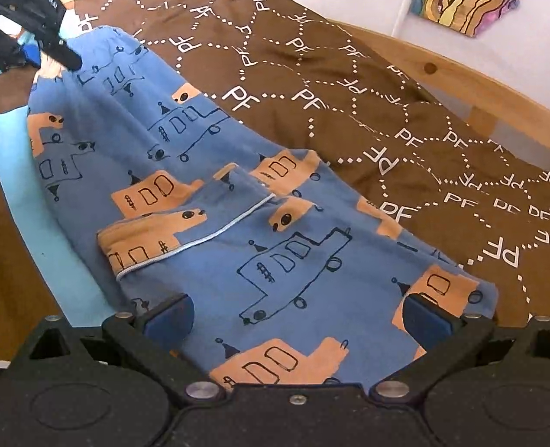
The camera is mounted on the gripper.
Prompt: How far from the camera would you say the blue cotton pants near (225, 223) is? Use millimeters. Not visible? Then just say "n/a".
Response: around 218 mm

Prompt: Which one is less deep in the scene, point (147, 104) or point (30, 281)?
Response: point (30, 281)

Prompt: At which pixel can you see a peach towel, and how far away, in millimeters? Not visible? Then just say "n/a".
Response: n/a

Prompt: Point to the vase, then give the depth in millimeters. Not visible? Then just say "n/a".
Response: n/a

